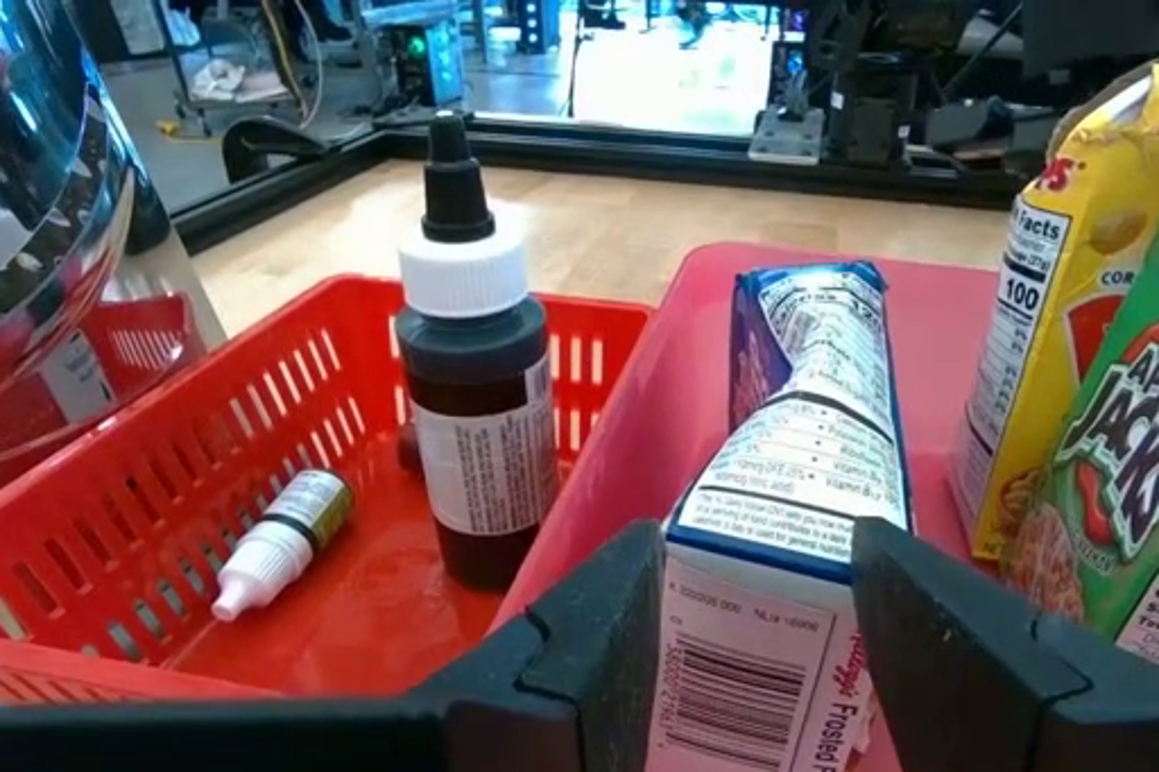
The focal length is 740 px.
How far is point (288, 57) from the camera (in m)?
3.647
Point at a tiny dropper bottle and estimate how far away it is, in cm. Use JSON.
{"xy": [272, 539], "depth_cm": 19.1}
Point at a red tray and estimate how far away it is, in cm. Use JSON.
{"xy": [159, 499], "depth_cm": 17.5}
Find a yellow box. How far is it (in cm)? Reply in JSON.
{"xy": [1062, 295], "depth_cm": 17.2}
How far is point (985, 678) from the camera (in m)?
0.067
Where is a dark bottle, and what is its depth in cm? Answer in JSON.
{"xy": [476, 388], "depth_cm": 16.0}
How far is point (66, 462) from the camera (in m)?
0.155
